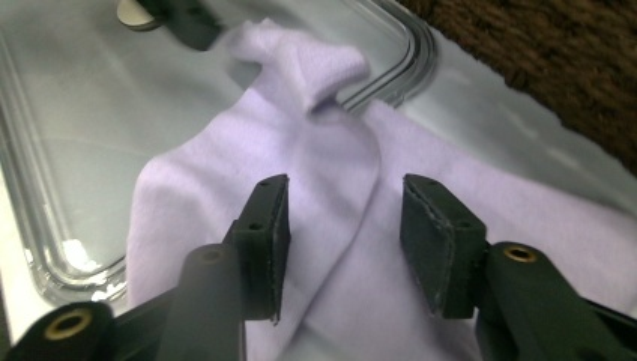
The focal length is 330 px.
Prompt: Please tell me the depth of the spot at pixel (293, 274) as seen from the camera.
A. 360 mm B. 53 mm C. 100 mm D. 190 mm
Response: C

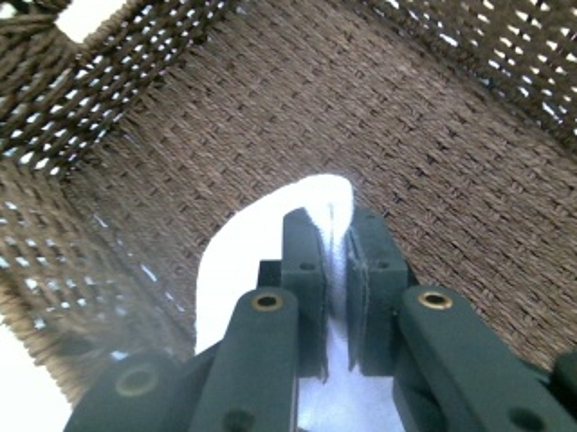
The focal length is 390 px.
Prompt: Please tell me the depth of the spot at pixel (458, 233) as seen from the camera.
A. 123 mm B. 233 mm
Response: B

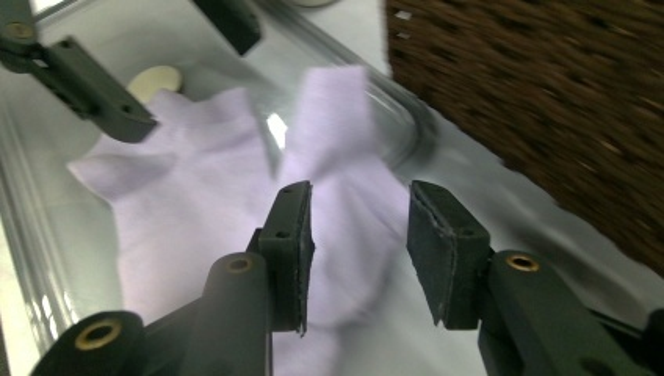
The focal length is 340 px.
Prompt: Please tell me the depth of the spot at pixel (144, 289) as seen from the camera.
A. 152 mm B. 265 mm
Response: A

